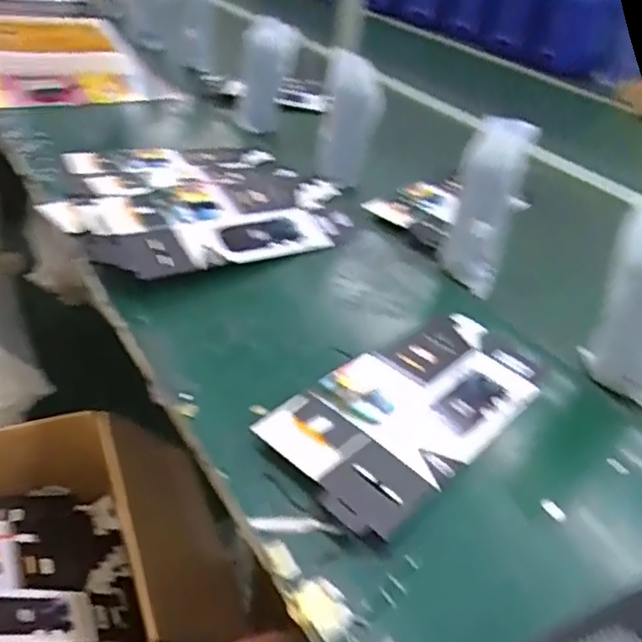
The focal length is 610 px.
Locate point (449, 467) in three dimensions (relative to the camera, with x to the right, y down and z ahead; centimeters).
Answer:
(11.1, 12.7, 52.4)

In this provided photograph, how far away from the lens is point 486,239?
790 millimetres

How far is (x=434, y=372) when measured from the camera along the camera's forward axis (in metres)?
0.628

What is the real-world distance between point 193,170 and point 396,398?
0.599 metres

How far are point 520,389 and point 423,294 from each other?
0.868ft

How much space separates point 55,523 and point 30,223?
3.712 feet

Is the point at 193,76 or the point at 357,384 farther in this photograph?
the point at 193,76

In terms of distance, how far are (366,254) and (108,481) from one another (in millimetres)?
585

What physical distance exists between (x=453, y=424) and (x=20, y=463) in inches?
27.76

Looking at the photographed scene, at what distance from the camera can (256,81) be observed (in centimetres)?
121.6

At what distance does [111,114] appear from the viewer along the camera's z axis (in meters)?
1.270

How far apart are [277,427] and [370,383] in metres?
0.111

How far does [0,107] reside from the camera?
1173mm

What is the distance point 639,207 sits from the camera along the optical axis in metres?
0.596

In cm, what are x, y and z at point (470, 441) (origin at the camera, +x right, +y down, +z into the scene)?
(13.7, 11.0, 55.6)

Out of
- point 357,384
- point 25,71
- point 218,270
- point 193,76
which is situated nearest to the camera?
point 357,384

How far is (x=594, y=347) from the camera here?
0.673m

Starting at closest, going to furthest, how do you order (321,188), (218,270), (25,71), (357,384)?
(357,384), (218,270), (321,188), (25,71)

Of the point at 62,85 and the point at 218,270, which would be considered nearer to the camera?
the point at 218,270

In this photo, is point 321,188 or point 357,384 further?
point 321,188

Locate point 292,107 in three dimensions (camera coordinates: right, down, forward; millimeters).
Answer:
(-62, -473, 1343)

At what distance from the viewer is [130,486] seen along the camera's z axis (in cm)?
104.6

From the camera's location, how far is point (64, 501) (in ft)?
3.282
